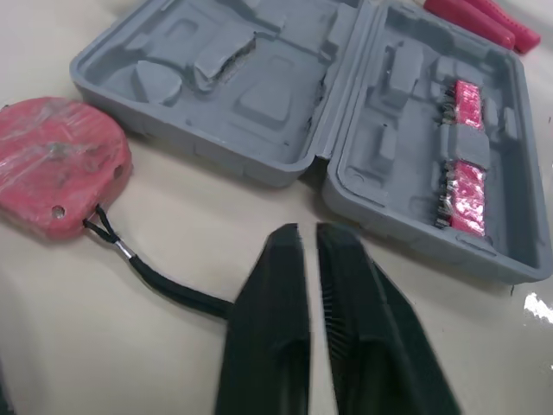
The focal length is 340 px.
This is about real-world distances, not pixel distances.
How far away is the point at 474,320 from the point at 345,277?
12.4 cm

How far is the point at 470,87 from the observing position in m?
0.229

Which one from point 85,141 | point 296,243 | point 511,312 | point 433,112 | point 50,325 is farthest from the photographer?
point 433,112

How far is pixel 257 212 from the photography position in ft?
0.523

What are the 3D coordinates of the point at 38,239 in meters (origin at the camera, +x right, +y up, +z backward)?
(-0.093, -0.013, -0.130)

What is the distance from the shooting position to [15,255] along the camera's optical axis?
4.94 inches

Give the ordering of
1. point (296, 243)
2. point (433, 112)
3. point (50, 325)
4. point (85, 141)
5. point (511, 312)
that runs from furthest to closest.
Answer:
1. point (433, 112)
2. point (511, 312)
3. point (85, 141)
4. point (50, 325)
5. point (296, 243)

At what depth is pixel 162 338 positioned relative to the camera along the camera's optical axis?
12.4cm

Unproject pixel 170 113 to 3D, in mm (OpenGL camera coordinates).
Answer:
(-53, 45, -167)

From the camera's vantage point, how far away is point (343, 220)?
169 mm

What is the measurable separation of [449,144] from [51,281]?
8.22 inches

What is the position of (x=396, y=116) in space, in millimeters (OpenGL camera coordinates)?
(72, 55, -208)

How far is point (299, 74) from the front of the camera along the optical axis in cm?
20.1

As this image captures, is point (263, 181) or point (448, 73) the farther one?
point (448, 73)

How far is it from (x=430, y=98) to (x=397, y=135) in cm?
5.4

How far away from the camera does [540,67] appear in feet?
1.000

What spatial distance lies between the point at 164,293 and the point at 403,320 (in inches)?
3.83

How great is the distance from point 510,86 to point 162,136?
0.815 ft

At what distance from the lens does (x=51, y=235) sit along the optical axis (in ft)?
0.420

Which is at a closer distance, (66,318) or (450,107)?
(66,318)

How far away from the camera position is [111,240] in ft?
0.440

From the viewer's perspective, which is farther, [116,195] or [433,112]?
[433,112]

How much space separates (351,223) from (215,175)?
0.070m
